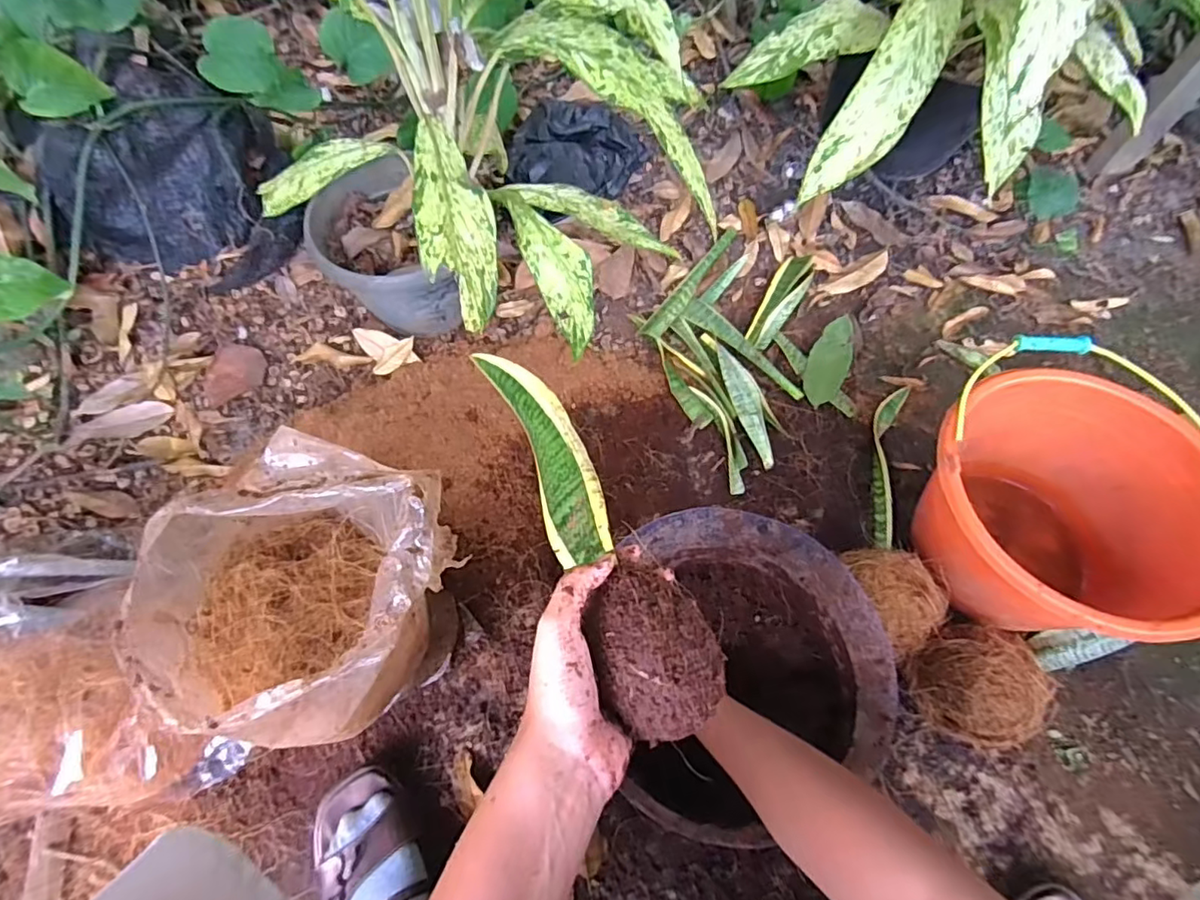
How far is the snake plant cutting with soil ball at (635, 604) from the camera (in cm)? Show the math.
Edge pixels: (504, 358), (652, 745)
Physical size ≈ 29.3 cm
Apparent size = √((652 − 504)² + (745 − 358)²) = 414 px
Focal length ≈ 580 px
Depth = focal length × physical size ÷ apparent size = 580 × 29.3 ÷ 414 = 41.0 cm
